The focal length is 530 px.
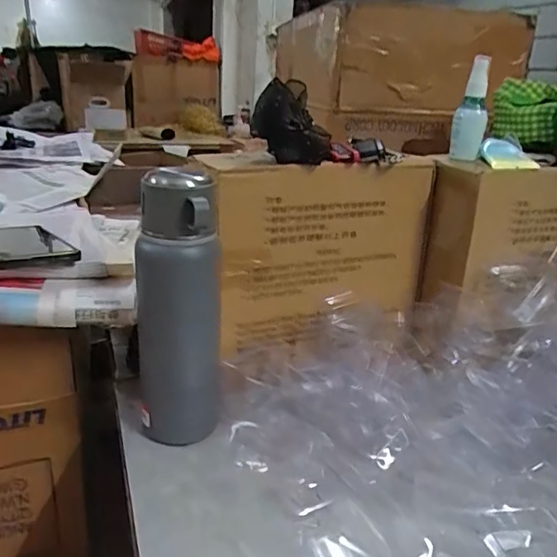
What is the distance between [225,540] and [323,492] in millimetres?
102

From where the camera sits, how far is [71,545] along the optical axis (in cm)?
73.7

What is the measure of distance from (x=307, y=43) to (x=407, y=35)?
0.27 meters

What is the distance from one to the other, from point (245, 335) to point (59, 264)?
221mm

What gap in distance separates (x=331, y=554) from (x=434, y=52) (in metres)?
0.72

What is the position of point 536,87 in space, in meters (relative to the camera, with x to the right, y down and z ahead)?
(0.352, -0.261, 0.724)

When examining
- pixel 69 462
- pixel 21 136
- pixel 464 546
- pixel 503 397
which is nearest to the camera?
pixel 464 546

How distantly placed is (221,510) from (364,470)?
14.2 cm

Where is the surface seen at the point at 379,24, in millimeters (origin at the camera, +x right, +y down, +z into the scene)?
(148, -371, 776)

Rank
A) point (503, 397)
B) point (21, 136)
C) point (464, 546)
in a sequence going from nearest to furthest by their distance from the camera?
1. point (464, 546)
2. point (503, 397)
3. point (21, 136)

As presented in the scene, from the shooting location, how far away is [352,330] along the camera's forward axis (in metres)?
0.65

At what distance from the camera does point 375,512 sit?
0.48 m

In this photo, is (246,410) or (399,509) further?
(246,410)

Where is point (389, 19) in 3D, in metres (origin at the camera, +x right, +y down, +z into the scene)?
(0.161, -0.376, 0.771)

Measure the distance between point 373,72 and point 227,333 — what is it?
1.599 ft

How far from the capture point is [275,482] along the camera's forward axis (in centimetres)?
50.5

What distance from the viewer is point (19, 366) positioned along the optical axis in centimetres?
61.5

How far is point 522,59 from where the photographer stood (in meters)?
0.85

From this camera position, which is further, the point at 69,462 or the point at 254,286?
the point at 69,462

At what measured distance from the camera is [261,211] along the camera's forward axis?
23.15 inches

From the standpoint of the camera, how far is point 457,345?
0.58 metres

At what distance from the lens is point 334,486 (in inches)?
19.94
